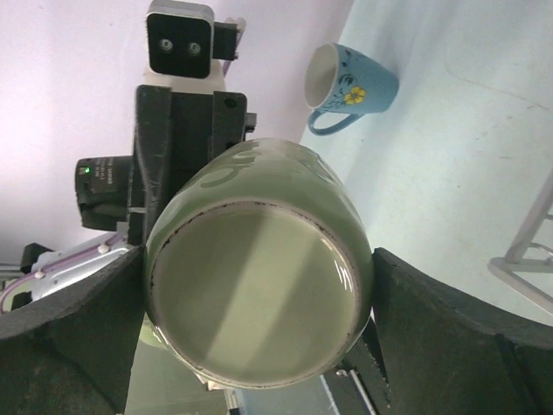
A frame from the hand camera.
What distance separates the spot at (292, 194) from the camera?
(A) 0.064 m (B) 0.036 m (C) 0.114 m (D) 0.020 m
(C) 0.114 m
Less than 0.6 m between the lens and the blue flowered cup seen at (349, 82)?
(A) Yes (B) No
(A) Yes
Is the spot at (473, 82) farther from the camera than the spot at (72, 134), or is it the other way around?
(A) the spot at (473, 82) (B) the spot at (72, 134)
(B) the spot at (72, 134)
